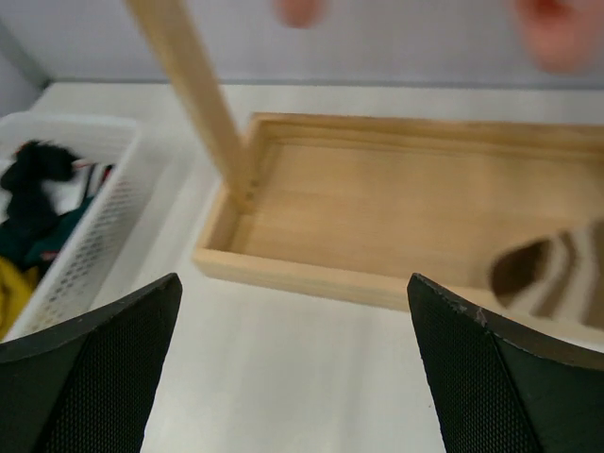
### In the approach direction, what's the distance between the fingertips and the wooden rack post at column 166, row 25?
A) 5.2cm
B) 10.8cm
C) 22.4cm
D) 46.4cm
C)

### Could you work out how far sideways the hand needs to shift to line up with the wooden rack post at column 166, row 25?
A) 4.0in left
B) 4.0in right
A)

